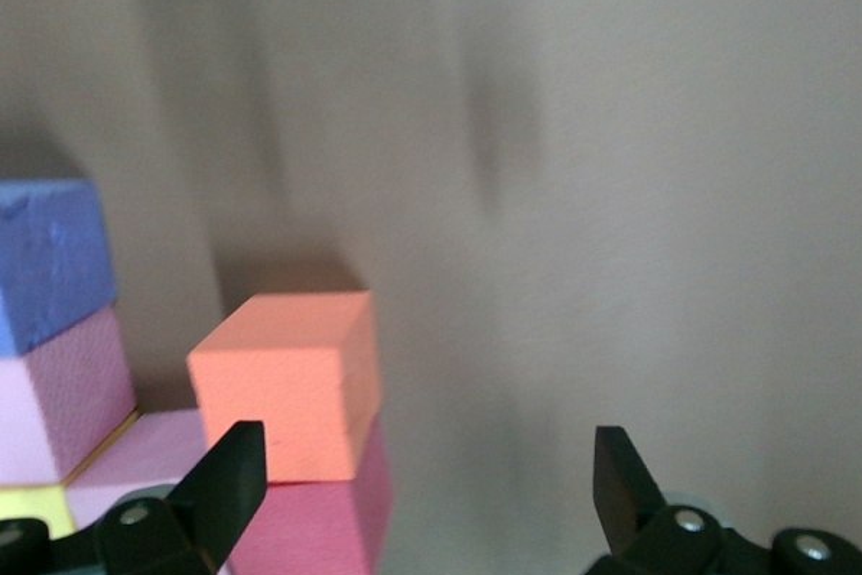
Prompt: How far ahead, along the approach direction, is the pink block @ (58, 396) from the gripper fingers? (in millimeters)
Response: 71 millimeters.

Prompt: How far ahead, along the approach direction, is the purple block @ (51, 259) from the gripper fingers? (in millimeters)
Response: 74 millimeters.

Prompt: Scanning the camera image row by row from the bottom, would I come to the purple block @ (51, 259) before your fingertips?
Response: No.

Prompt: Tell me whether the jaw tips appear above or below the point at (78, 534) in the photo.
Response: In the photo, the jaw tips are above the point at (78, 534).

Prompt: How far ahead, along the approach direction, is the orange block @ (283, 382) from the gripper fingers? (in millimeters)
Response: 52 millimeters.

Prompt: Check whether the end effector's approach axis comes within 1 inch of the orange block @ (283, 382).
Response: No.

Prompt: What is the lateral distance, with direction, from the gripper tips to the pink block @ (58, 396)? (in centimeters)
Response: For the pink block @ (58, 396): 16.4 centimeters left.

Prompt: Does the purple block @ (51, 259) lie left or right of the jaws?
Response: Looks like left.

